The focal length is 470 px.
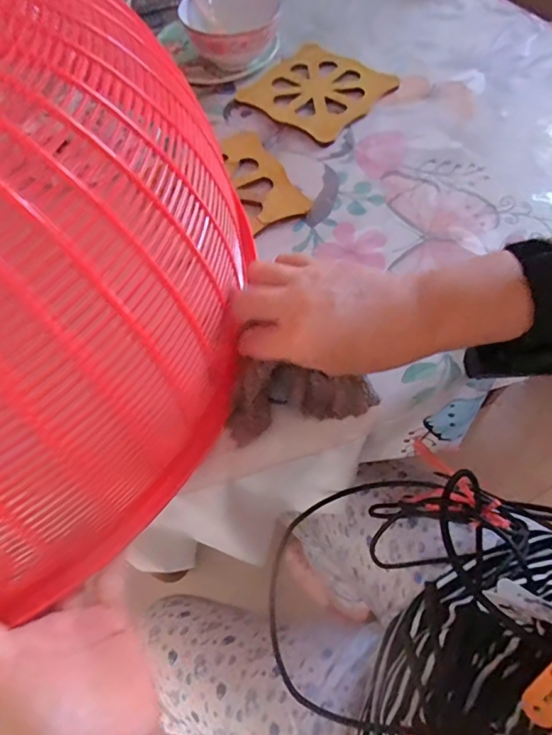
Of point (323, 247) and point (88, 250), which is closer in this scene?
point (88, 250)

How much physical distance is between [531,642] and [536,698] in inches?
4.17

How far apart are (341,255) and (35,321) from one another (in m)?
0.291

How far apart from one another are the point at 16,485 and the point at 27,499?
0.48 inches

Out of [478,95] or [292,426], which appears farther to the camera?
[478,95]

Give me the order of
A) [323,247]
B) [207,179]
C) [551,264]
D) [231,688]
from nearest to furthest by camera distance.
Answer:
[551,264] < [207,179] < [323,247] < [231,688]

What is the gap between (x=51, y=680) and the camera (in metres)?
0.233

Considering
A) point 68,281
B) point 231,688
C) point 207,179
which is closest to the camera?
point 68,281

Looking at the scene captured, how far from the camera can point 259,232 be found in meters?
0.446

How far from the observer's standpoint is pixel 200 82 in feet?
1.865

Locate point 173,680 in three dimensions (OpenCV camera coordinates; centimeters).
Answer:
(-11.5, 35.1, 53.0)

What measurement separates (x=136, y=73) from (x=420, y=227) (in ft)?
0.893

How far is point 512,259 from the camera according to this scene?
0.293 m

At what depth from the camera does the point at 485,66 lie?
551 mm

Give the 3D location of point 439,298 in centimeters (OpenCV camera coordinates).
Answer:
(10.2, -4.3, 29.3)

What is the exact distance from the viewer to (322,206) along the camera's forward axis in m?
0.458

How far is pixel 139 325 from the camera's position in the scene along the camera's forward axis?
24.1cm

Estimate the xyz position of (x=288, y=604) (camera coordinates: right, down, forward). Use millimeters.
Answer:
(15, 279, 554)

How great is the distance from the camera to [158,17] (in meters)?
0.634

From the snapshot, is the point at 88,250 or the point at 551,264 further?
the point at 551,264

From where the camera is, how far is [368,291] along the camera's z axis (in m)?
0.303

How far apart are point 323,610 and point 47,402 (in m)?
0.457

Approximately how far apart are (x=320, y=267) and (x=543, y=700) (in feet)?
0.909
